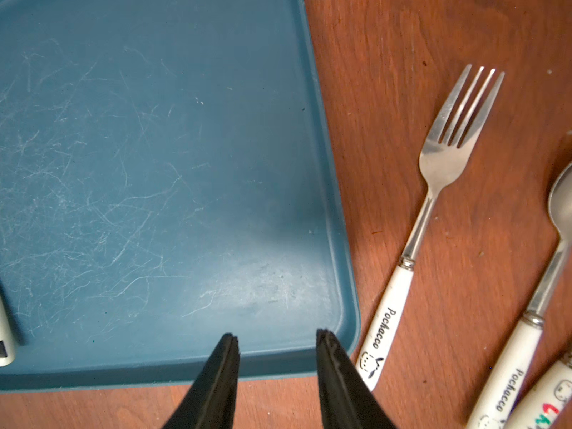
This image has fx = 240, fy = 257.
Prompt: If the camera swivels sideways, in which direction, right or left, does the blue tray located at (137,127) get centred before it is lost? Answer in JSON.
Response: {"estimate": "left"}

Prompt: After mirroring the image left-to-right, on which side of the gripper, right or left, would the lettered fork located at (445,154) sit? Answer in JSON.
Response: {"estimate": "left"}

